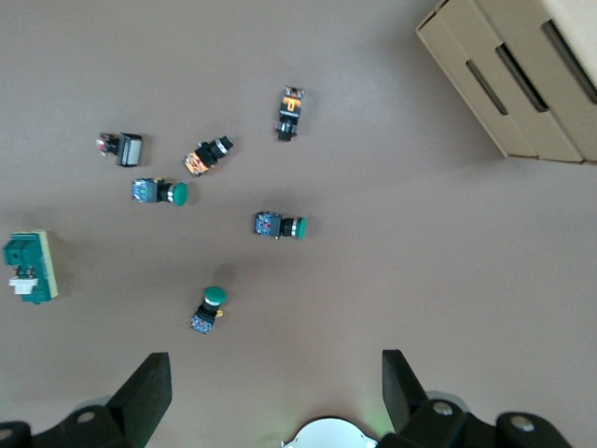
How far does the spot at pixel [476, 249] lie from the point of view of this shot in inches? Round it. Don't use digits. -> Twenty-four inches
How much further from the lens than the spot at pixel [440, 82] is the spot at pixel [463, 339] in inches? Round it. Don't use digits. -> Four inches
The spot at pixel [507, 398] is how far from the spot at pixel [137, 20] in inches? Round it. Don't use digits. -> Thirty-five inches
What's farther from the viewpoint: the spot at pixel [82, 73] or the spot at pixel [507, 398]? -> The spot at pixel [507, 398]
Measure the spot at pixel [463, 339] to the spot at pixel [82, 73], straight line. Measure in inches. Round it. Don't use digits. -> Thirty inches
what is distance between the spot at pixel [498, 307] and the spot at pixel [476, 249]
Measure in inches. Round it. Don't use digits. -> Five inches
